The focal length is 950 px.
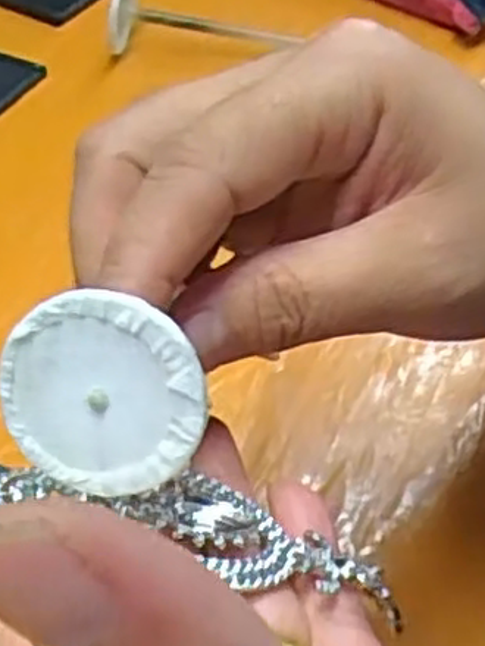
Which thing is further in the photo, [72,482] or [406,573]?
[406,573]

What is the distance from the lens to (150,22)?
18.64 inches

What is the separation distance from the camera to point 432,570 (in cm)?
29.3

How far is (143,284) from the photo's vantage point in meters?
0.164

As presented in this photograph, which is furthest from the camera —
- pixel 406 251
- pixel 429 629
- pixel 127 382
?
pixel 429 629

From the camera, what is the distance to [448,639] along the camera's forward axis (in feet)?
0.908

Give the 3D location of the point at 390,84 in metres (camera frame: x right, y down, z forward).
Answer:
(0.027, -0.044, 0.178)

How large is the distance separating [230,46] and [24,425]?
361 mm

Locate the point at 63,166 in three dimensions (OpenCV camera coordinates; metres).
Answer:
(-0.080, -0.070, 0.420)

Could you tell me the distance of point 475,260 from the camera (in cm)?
18.5

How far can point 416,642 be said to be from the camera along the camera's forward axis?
0.906 ft

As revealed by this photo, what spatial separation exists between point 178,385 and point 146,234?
3.1 centimetres

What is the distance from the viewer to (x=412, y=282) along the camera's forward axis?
0.597ft

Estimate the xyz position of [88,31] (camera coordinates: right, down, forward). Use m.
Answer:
(-0.080, -0.150, 0.488)

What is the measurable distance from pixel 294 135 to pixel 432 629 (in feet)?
0.553

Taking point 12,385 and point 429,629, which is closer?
point 12,385

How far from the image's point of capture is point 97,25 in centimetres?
48.4

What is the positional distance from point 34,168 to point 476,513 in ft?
0.765

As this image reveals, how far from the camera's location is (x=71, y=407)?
0.503 ft

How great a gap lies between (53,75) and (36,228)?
4.45 inches

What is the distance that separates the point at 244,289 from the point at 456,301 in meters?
0.041

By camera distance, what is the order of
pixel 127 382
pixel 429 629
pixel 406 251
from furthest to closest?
pixel 429 629, pixel 406 251, pixel 127 382

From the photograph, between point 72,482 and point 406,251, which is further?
point 406,251
